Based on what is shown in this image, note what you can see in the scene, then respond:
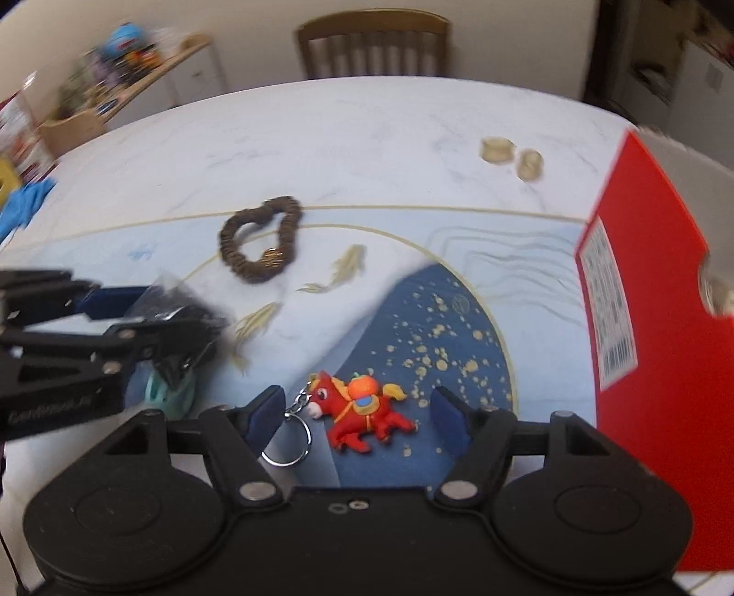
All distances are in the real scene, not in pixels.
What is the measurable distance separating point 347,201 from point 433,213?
0.069m

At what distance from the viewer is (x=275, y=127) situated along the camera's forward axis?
0.351 metres

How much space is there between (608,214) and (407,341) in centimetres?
14.8

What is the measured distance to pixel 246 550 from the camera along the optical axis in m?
0.041

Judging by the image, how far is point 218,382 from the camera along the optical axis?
19.1 cm

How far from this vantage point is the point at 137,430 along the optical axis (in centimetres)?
7.3

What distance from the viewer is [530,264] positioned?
215 mm

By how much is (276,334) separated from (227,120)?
1.155 feet

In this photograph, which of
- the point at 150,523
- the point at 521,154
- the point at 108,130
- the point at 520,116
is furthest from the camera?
the point at 108,130

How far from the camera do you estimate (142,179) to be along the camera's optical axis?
0.339m

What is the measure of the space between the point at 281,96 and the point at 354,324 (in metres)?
0.387

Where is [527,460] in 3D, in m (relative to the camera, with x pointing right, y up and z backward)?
(0.080, -0.071, -0.140)

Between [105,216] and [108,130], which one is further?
[108,130]

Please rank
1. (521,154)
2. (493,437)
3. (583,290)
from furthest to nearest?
(521,154)
(583,290)
(493,437)

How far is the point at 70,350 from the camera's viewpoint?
0.312ft

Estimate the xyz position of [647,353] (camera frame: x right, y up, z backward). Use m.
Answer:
(0.133, -0.019, -0.117)

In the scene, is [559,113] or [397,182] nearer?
[397,182]

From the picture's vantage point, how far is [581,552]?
0.115 feet

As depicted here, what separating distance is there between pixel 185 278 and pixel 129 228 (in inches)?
5.14

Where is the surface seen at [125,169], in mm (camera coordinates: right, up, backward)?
(-335, 204, -369)

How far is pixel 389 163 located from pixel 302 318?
0.556ft

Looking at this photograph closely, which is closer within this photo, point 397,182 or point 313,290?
point 313,290

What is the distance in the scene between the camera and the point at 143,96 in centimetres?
60.2
